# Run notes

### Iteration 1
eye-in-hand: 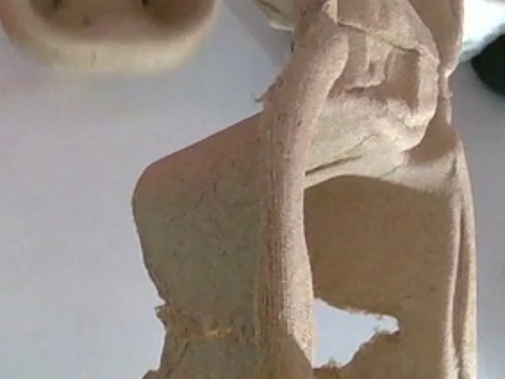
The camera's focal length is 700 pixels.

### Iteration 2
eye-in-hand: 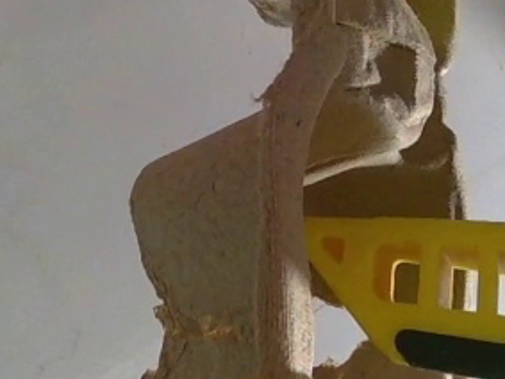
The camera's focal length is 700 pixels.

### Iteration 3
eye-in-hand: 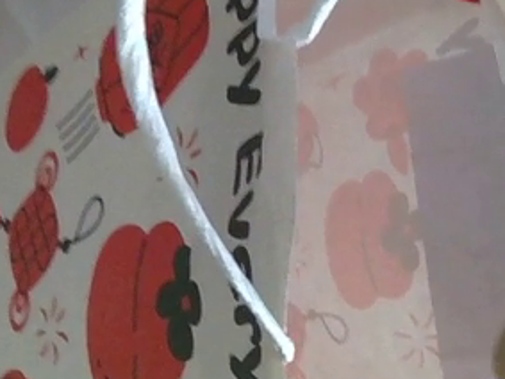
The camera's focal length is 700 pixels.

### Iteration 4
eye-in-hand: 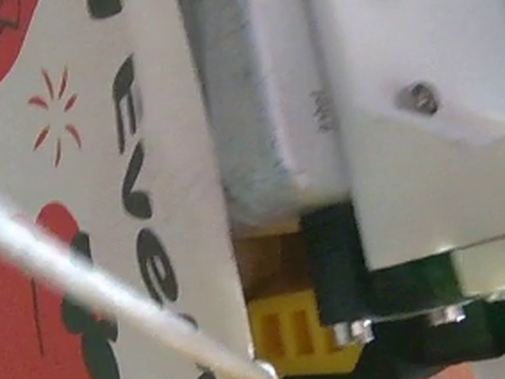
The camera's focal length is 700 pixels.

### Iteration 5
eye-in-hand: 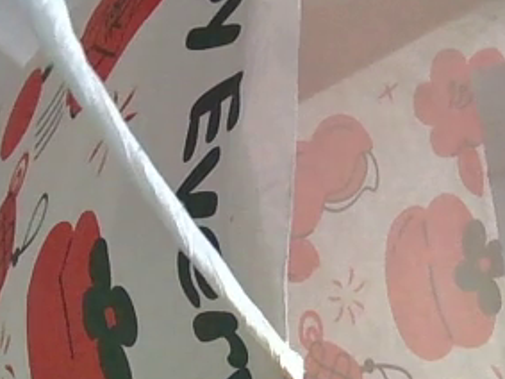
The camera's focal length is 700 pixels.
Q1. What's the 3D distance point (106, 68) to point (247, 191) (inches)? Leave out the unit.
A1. 2.9

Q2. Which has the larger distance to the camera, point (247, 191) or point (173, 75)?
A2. point (173, 75)

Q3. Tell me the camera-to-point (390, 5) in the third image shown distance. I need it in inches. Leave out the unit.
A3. 10.0

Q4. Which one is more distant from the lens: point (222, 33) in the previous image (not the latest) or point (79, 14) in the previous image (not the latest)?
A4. point (79, 14) in the previous image (not the latest)

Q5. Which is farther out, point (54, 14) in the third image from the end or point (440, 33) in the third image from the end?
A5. point (54, 14) in the third image from the end

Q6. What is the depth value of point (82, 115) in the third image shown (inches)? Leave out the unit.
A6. 9.8

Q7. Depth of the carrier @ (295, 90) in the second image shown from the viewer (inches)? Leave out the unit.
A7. 3.8

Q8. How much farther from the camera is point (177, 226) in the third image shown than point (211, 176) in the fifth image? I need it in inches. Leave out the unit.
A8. 3.3

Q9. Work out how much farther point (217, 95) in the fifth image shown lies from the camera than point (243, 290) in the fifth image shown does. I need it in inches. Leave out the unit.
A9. 0.8

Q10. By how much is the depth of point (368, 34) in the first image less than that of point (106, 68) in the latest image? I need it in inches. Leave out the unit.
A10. 1.5

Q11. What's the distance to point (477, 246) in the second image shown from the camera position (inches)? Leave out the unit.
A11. 4.8

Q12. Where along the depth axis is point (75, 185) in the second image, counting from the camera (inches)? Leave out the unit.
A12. 11.3

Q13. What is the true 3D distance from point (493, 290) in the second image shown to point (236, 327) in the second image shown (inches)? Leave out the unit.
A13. 1.9

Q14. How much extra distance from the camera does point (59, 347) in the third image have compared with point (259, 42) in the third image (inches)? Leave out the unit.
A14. 2.5

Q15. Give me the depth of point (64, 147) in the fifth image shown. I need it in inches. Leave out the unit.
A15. 7.3

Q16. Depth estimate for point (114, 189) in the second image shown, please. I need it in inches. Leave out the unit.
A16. 11.6

